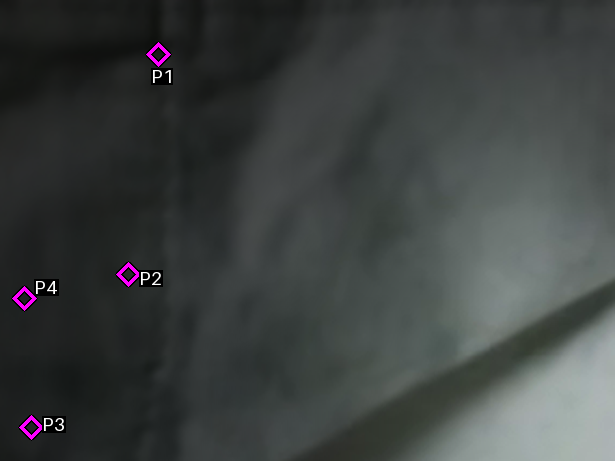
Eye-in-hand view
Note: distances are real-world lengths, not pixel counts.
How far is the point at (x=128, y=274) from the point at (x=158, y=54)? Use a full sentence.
A string stretched from the point at (x=128, y=274) to the point at (x=158, y=54) would measure 2.5 centimeters.

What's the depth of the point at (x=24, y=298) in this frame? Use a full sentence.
From the lens, the point at (x=24, y=298) is about 15.0 centimeters away.

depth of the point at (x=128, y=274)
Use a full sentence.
The distance from the camera to the point at (x=128, y=274) is 15.2 centimeters.

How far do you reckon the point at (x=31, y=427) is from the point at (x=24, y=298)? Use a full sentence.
The straight-line distance between the point at (x=31, y=427) and the point at (x=24, y=298) is 1.5 centimeters.

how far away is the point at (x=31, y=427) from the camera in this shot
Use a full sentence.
The point at (x=31, y=427) sits 15.2 centimeters from the camera.

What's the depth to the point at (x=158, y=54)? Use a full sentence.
From the lens, the point at (x=158, y=54) is about 15.3 centimeters away.

